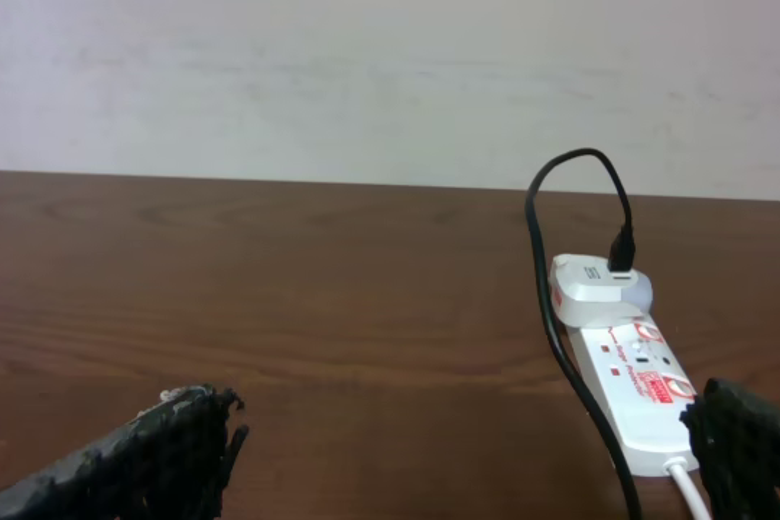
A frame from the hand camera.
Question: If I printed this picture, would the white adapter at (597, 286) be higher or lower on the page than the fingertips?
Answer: Higher.

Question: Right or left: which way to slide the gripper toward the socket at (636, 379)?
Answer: Right.

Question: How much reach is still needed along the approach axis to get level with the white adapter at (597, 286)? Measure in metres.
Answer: 0.224 m.

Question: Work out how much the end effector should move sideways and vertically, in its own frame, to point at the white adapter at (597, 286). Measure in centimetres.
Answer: 10.3 cm right and 8.6 cm down.

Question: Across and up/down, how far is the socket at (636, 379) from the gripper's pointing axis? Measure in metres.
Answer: 0.118 m right and 0.124 m down.

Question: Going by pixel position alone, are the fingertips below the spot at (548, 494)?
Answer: No.

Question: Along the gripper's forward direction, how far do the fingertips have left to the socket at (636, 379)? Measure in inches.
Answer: 6.7 in.

